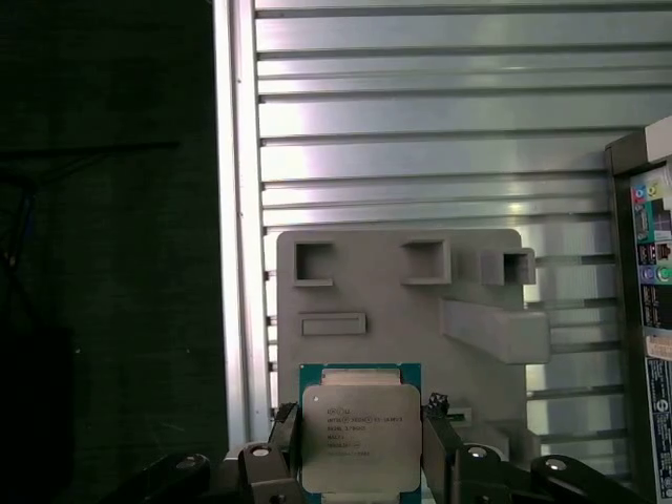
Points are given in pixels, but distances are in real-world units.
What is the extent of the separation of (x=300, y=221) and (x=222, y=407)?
3.171 ft

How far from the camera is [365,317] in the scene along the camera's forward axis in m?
0.36

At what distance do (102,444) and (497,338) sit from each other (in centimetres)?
129.0

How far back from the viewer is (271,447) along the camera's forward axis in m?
0.11

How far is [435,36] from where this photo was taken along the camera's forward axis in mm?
382

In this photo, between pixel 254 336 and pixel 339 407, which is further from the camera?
pixel 254 336

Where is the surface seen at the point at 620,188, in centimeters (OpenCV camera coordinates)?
(25.3, -6.1, 36.5)

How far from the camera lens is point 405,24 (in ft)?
1.25

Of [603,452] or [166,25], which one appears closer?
[603,452]

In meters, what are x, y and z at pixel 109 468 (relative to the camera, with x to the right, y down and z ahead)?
(-0.637, 0.598, 1.164)

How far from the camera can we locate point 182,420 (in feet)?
3.84

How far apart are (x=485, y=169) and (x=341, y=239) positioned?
0.15 meters

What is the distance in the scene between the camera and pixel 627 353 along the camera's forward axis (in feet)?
1.19

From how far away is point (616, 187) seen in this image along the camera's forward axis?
0.36m

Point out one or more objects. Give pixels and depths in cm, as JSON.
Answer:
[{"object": "grey holder plate", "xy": [399, 315], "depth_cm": 36.4}, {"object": "cpu", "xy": [360, 436], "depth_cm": 14.7}]

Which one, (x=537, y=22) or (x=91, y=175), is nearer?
(x=537, y=22)

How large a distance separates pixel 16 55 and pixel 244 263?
1336 mm

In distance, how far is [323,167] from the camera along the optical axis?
1.228ft
